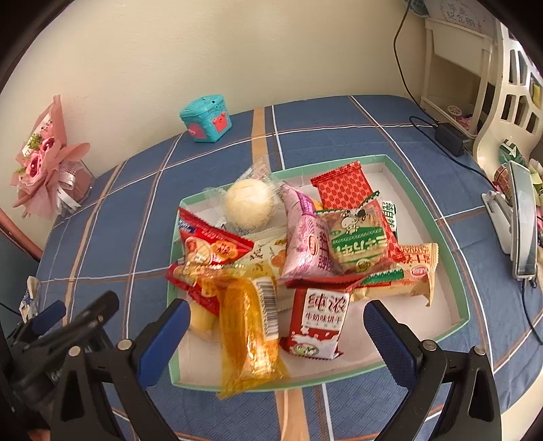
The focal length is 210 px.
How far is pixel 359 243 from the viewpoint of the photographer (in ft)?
0.52

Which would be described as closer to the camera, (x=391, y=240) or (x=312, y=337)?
(x=312, y=337)

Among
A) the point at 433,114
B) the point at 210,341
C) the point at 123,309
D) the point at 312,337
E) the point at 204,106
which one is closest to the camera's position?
the point at 312,337

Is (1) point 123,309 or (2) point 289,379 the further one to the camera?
(1) point 123,309

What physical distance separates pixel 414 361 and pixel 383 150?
32.6cm

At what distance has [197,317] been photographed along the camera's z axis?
0.569 feet

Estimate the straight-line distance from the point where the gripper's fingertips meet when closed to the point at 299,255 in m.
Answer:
0.05

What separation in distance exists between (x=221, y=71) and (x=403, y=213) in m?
0.49

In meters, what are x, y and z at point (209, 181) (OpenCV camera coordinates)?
(-0.104, -0.093, 0.315)

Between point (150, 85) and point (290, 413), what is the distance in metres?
0.69

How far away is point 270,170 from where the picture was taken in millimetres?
300

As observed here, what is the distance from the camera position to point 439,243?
0.566ft

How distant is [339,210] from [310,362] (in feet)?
0.47

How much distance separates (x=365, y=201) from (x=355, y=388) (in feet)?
0.56

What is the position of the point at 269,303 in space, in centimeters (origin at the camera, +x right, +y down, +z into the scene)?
(-0.4, 4.8, 15.3)

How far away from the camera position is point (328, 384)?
0.498ft

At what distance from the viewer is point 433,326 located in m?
0.15

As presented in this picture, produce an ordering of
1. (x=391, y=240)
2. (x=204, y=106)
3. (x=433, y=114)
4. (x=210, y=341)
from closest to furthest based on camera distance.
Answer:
(x=391, y=240) → (x=210, y=341) → (x=204, y=106) → (x=433, y=114)

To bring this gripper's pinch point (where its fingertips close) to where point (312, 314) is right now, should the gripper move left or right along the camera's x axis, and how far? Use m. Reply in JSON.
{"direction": "right", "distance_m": 0.027}

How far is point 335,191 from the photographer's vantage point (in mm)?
209

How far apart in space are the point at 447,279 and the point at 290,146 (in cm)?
29.5

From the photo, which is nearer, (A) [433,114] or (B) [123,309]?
(B) [123,309]

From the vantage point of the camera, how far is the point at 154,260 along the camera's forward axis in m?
0.26

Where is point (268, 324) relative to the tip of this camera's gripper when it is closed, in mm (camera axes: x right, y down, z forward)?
(-6, 26, 15)

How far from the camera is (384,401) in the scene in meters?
0.13

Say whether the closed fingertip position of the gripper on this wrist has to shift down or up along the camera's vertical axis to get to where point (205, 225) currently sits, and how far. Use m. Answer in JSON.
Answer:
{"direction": "up", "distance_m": 0.048}

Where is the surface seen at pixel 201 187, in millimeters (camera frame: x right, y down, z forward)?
(-117, -82, 312)
